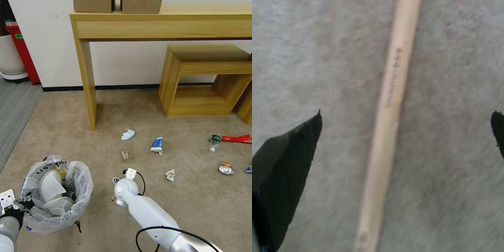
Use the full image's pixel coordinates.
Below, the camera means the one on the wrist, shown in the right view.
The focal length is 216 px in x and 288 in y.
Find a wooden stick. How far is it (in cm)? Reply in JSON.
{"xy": [390, 109], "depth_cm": 16.3}
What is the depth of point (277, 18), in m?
0.193
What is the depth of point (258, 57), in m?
0.193
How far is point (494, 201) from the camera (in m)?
0.154
